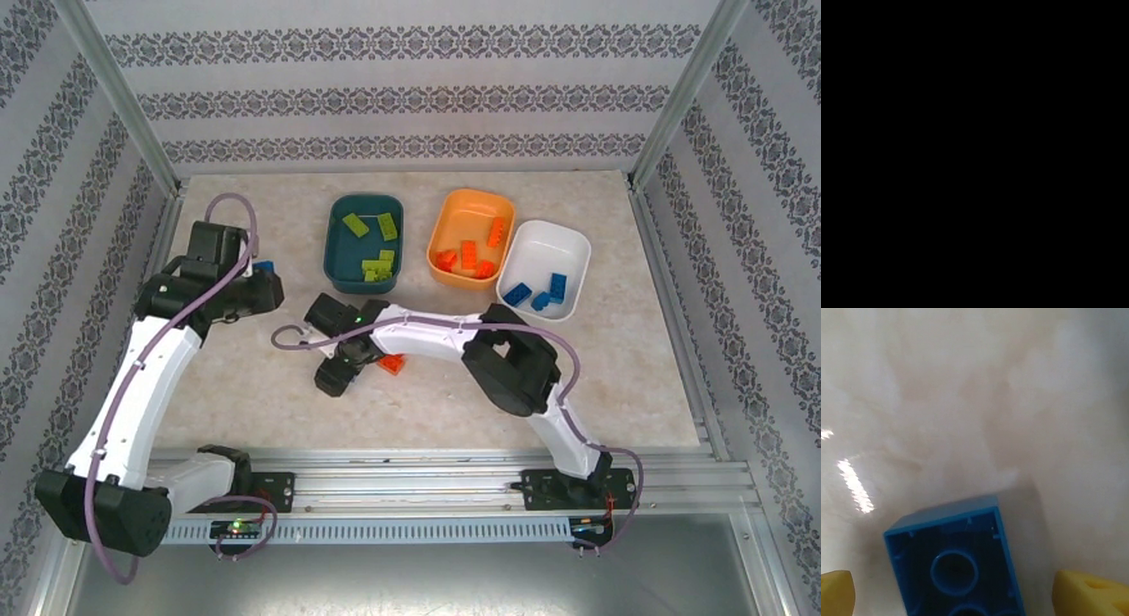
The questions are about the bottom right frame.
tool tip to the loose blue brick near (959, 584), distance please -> Close to 0.5 in.
